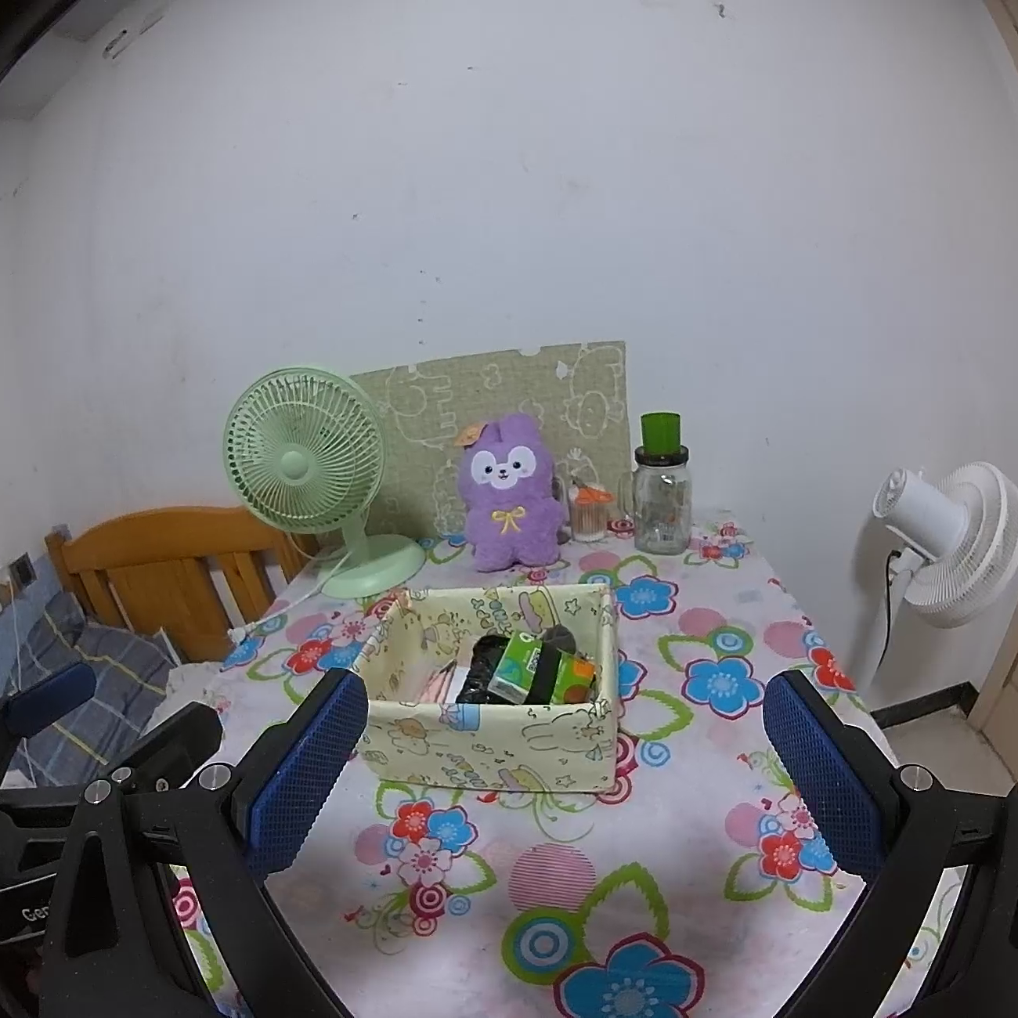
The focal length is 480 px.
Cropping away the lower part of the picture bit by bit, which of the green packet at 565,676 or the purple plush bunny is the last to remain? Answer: the purple plush bunny
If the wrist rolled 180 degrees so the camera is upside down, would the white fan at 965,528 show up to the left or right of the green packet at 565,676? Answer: left
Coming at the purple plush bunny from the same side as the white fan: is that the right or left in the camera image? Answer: right
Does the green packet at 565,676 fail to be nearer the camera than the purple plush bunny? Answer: no
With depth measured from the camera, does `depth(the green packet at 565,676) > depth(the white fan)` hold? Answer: no
